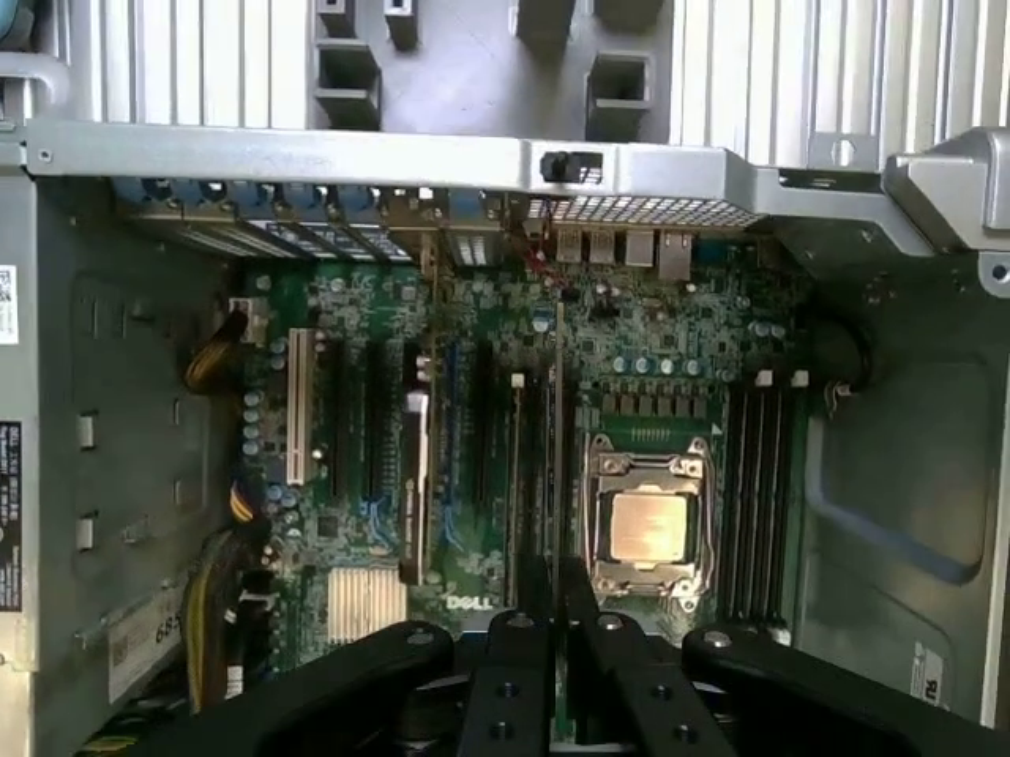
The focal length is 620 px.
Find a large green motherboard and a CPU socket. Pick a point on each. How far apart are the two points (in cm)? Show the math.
Large green motherboard: at (605, 450), depth ≈ 35.4 cm
CPU socket: at (647, 544), depth ≈ 35.2 cm
Offset across the image ≈ 5.9 cm
Depth offset = 35.4 − 35.2 = 0.2 cm
Straight-line distance = √(offset across the image² + depth offset²) = √(5.9² + 0.2²) = 5.9 cm
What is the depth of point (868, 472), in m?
0.30
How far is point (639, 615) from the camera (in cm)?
36.0
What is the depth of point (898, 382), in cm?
28.3
